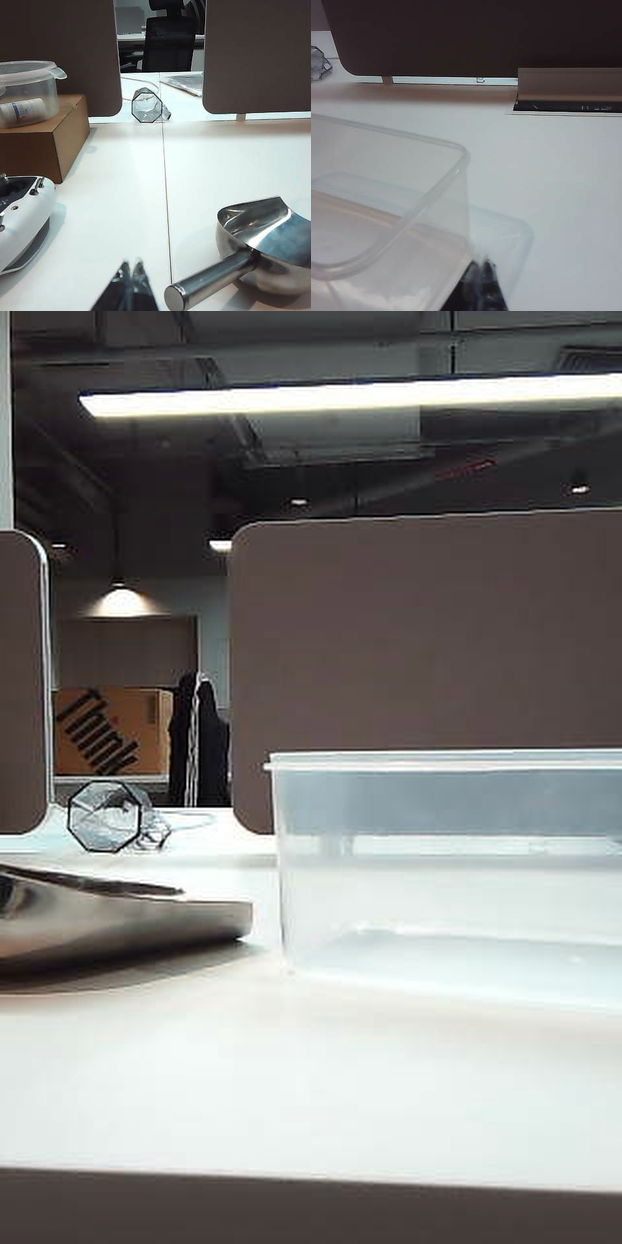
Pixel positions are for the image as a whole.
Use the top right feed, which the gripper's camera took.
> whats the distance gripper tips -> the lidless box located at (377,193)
11.5 inches.
